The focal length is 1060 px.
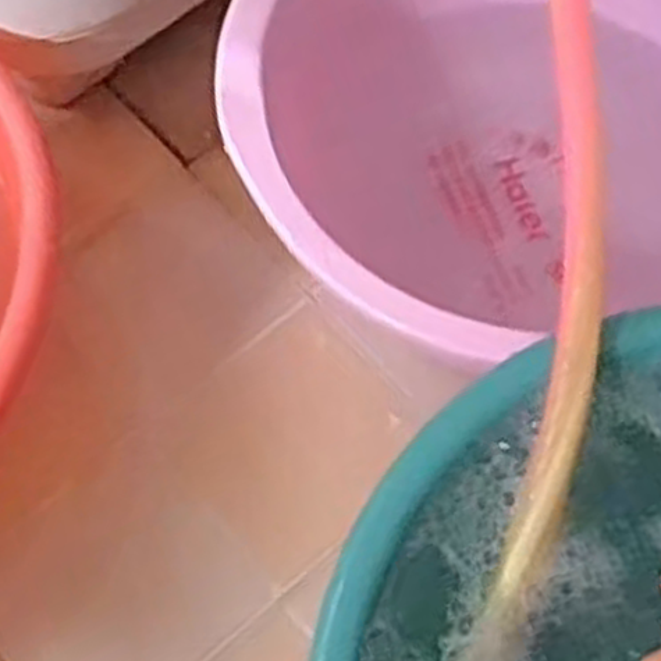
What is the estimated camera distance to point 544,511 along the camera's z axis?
1.704 ft

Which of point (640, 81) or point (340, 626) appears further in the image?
point (640, 81)

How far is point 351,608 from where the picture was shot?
50.1 cm

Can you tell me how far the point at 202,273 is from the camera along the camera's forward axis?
0.793 meters

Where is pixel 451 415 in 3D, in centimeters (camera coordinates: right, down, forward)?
(6.2, 4.3, 54.3)

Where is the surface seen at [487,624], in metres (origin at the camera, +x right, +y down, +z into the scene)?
(0.074, 0.137, 0.503)

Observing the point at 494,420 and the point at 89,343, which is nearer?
the point at 494,420

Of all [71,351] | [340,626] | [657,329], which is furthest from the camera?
[71,351]

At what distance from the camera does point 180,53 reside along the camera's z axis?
87.8 cm

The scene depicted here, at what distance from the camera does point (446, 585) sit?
1.676ft

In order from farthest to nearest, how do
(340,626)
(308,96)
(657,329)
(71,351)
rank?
(71,351)
(308,96)
(657,329)
(340,626)

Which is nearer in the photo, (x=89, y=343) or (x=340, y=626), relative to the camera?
(x=340, y=626)

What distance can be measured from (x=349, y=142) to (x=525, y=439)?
9.88 inches

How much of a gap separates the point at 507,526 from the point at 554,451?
0.043 meters

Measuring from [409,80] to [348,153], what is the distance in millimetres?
95

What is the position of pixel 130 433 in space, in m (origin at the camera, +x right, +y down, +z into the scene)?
(-0.134, 0.069, 0.726)

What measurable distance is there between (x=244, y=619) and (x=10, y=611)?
0.144 metres

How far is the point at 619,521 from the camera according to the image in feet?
1.717

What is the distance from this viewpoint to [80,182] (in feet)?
2.552

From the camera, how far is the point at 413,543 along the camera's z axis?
1.701 feet

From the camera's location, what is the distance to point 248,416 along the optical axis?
0.753 metres

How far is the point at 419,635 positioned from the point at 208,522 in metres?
0.243

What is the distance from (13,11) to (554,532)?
1.577ft
